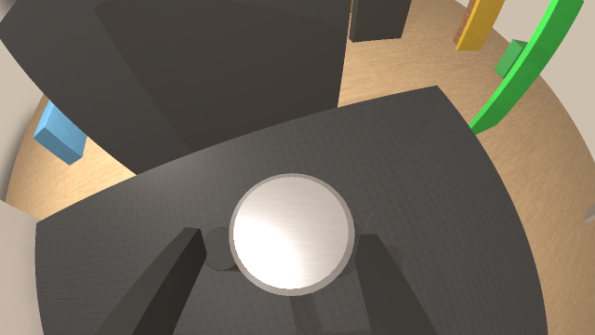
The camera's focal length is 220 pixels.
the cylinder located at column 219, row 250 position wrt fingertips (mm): left by 55; down by 53; forward by 53
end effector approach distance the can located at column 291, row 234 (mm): 10
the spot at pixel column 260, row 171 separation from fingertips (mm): 168
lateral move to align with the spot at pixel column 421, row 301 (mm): right by 141
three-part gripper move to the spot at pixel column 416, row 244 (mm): right by 138; down by 85; forward by 93
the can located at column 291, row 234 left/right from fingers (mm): right by 6
